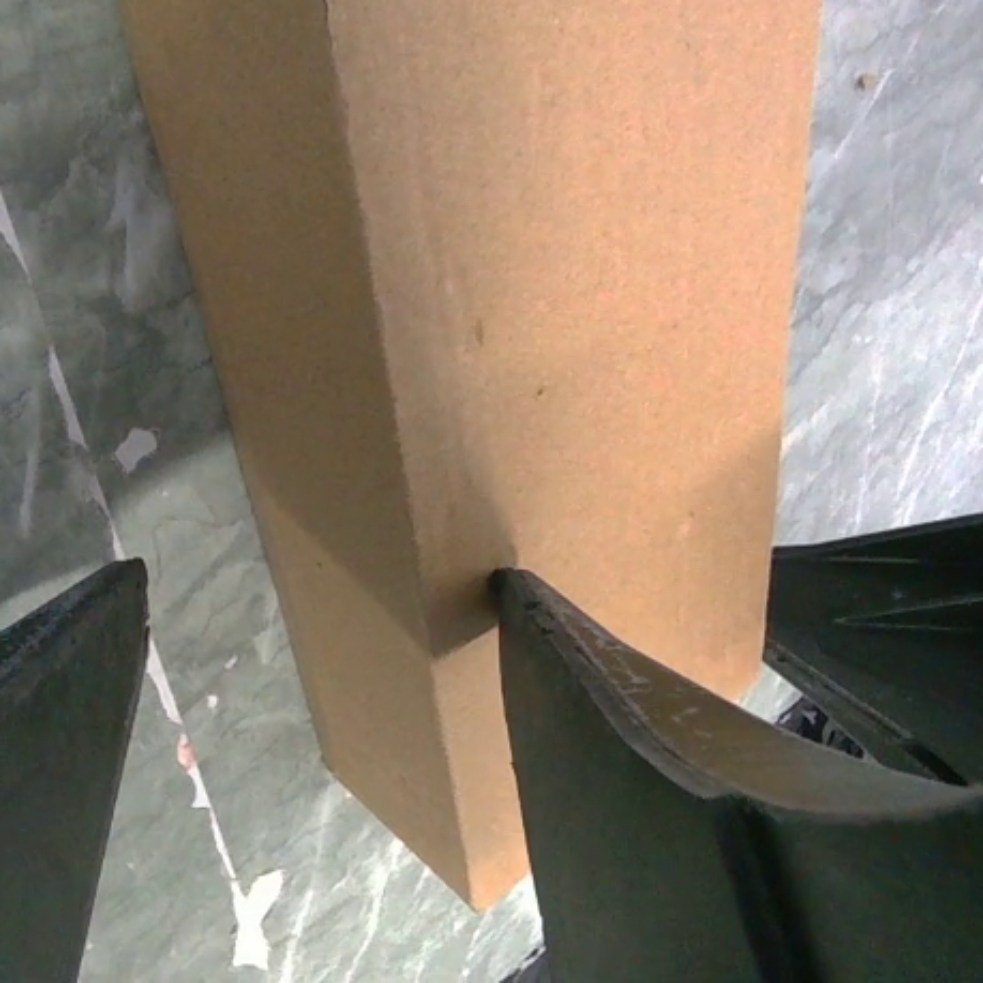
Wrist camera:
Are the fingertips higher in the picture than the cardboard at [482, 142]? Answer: no
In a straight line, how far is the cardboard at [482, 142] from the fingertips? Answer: 7.2 cm
